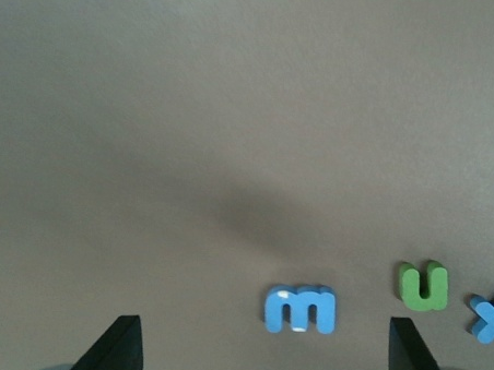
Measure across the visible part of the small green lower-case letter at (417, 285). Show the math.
Real size ≈ 2.4 cm
Edges: (400, 285), (447, 285)
Size in pixels = 447 − 400 = 47 px
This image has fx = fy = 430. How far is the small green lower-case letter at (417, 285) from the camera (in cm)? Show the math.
Depth = focal length × real size ÷ size in pixels = 430 × 2.4 ÷ 47 = 22.0 cm
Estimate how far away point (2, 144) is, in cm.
21.7
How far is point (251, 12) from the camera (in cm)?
20.2
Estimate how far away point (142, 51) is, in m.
0.207
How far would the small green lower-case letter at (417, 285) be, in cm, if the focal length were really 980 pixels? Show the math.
Depth = focal length × real size ÷ size in pixels = 980 × 2.4 ÷ 47 = 50.0 cm
